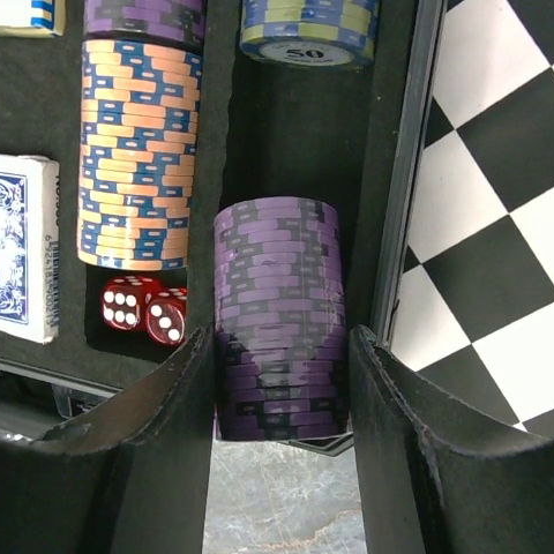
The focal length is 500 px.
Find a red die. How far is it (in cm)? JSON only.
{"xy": [127, 293], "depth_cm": 18.1}
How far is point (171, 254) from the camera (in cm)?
15.9
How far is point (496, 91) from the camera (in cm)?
17.8
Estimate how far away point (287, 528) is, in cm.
23.4
